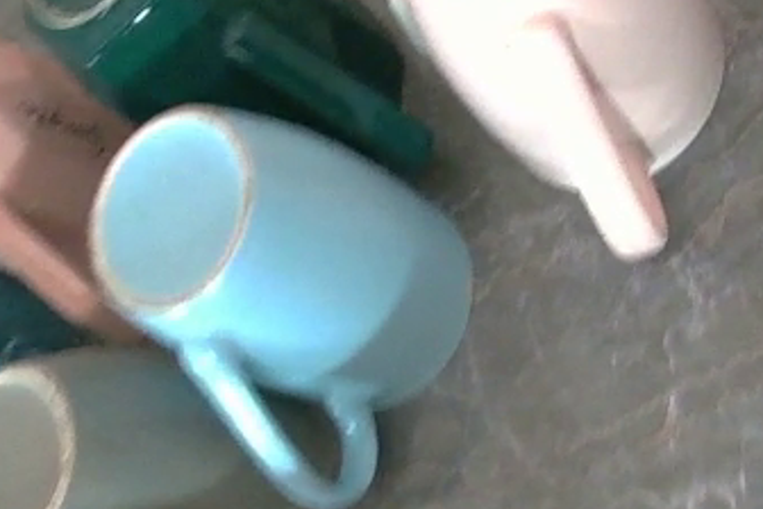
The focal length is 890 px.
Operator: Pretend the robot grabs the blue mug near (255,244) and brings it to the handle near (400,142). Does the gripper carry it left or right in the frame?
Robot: right
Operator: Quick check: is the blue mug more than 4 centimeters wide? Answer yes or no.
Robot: Yes.
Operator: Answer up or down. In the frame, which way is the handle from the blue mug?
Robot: up
